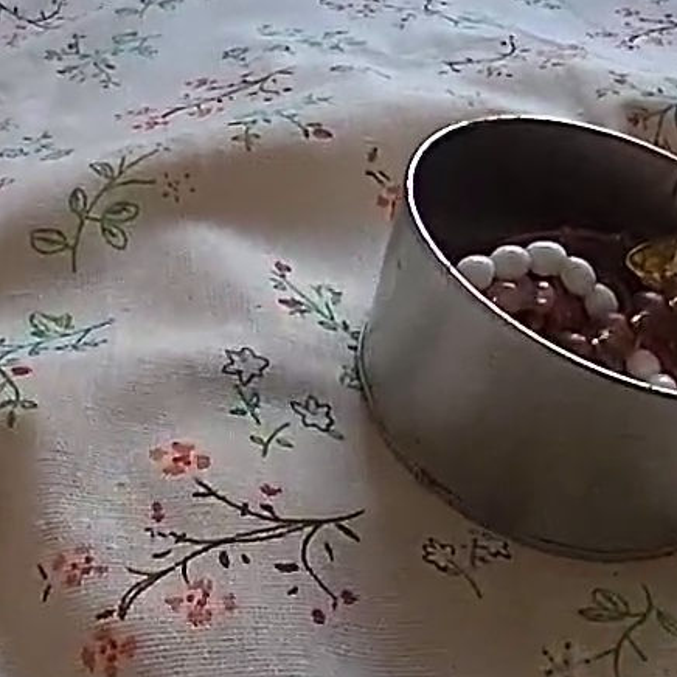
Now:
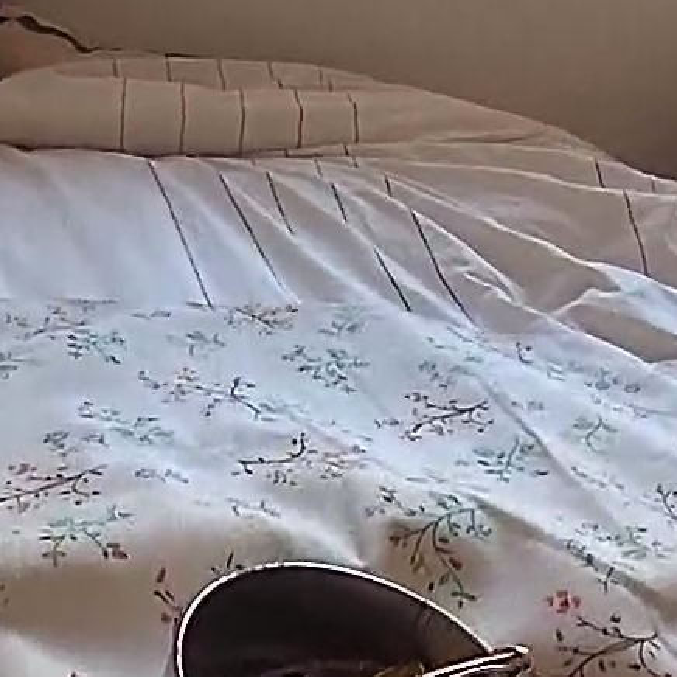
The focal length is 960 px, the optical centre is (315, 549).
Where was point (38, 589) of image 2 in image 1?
[229, 175]
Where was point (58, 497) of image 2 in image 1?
[244, 98]
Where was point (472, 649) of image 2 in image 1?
out of view
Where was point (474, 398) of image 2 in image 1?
out of view
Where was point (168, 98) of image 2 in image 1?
out of view
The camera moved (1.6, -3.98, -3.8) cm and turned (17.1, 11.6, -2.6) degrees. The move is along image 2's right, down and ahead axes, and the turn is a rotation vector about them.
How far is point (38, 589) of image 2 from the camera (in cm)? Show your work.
In image 1: (229, 175)
Lens distortion: too large to triangulate
Estimated depth: about 28.9 cm
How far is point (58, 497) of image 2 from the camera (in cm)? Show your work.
In image 1: (244, 98)
Lens distortion: too large to triangulate
Estimated depth: about 34.8 cm
